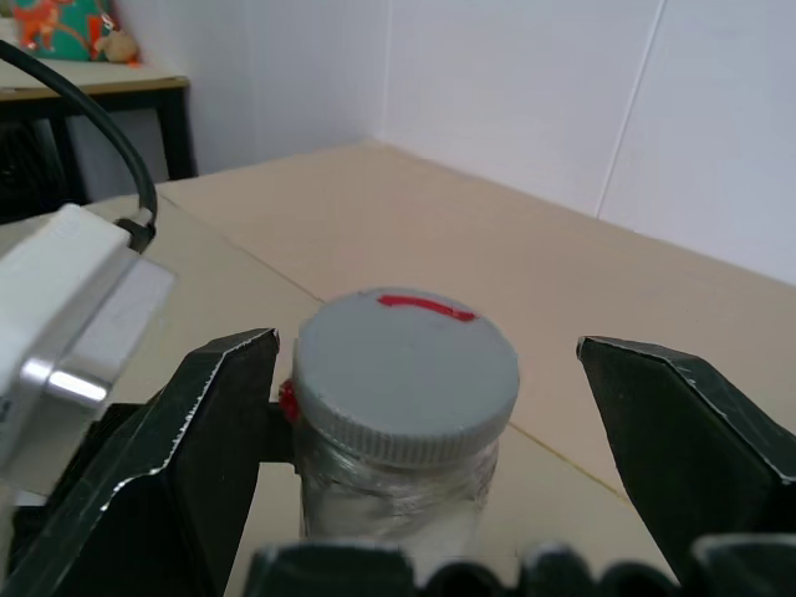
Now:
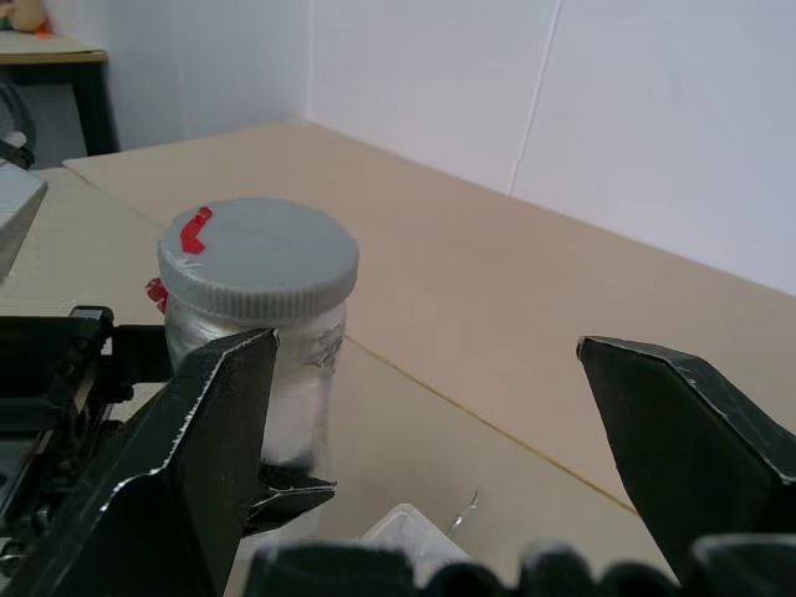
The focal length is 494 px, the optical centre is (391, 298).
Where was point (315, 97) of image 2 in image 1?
[389, 117]
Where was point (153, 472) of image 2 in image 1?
on the gripper
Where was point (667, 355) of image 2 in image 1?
on the gripper
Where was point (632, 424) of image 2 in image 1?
on the gripper
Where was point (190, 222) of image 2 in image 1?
moved
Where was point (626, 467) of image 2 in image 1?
on the gripper
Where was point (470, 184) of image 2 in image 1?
[551, 205]
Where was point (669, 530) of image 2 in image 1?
on the gripper
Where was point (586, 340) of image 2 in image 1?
on the gripper
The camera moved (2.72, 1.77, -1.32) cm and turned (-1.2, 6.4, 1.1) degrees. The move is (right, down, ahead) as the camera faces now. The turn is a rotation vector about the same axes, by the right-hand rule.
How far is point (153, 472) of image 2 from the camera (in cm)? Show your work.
In image 1: it moves with the camera, so can't triangulate
Depth ≈ 5.6 cm
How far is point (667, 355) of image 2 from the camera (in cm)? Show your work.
In image 1: it moves with the camera, so can't triangulate
Depth ≈ 7.6 cm
